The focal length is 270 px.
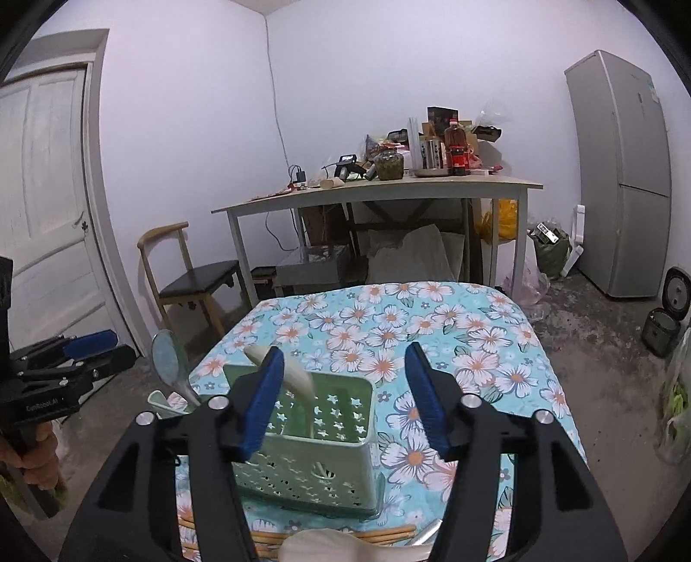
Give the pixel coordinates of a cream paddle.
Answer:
(290, 372)

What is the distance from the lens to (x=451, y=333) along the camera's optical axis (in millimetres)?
407

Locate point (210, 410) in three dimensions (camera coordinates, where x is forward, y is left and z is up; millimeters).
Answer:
(65, 39, -37)

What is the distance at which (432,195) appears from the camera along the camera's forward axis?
2.365 ft

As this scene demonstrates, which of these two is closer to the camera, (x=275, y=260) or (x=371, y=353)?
(x=371, y=353)

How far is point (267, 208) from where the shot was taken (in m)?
0.957

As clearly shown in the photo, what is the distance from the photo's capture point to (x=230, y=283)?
4.522ft

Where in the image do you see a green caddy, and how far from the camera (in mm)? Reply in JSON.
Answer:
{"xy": [302, 450], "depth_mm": 132}

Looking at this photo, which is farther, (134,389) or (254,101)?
(254,101)

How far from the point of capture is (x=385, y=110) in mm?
1707

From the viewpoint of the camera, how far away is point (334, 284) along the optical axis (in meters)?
1.160

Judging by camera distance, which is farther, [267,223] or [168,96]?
[267,223]

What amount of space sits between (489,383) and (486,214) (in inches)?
62.26

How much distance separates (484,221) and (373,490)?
1734 mm

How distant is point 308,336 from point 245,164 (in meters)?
1.788

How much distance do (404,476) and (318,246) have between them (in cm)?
125.7

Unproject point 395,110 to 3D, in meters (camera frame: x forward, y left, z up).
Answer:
(1.676, -0.407, 1.337)

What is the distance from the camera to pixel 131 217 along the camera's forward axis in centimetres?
101.0

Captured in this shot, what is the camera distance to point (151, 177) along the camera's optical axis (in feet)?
3.561
